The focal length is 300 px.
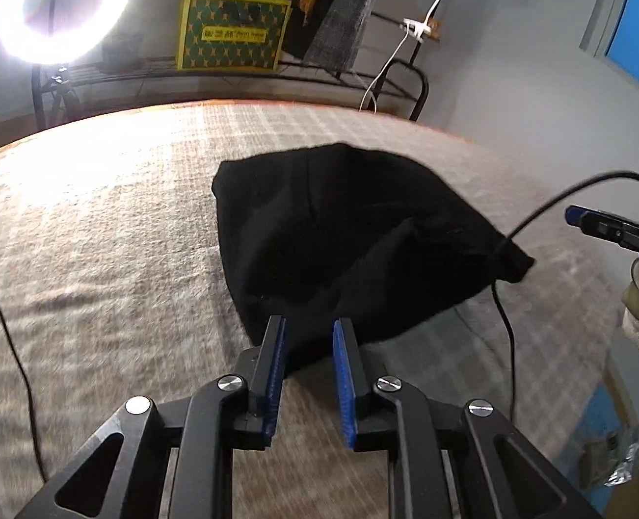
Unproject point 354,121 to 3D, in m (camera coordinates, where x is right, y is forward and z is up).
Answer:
(0.062, 0.487, 0.238)

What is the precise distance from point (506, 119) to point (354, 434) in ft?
4.78

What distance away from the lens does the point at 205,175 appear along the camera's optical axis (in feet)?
0.94

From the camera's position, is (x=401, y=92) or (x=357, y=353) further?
(x=401, y=92)

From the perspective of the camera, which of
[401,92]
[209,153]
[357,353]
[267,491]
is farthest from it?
[401,92]

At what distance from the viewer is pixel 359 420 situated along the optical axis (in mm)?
72

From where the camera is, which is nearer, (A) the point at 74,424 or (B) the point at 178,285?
(A) the point at 74,424

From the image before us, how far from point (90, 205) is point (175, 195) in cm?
8.8

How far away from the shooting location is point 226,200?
23.5 cm

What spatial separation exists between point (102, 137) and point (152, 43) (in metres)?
0.69

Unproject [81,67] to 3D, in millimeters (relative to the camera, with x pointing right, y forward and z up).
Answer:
(-734, 582, 598)

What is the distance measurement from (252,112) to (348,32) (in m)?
0.57

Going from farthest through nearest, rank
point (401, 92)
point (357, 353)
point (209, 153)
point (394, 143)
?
point (401, 92) → point (394, 143) → point (209, 153) → point (357, 353)

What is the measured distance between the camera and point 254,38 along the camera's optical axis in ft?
2.40

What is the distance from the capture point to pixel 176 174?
277 millimetres

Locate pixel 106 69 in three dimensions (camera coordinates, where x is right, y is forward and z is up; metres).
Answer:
(-0.639, 0.618, 0.575)

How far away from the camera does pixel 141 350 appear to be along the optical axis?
0.16 m

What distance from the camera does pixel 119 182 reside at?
251 mm

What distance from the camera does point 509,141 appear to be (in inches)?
42.91

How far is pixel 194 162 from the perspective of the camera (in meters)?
0.30

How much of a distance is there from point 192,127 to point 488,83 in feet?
4.45

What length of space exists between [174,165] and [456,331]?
1.043 ft

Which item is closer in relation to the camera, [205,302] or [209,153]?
[205,302]
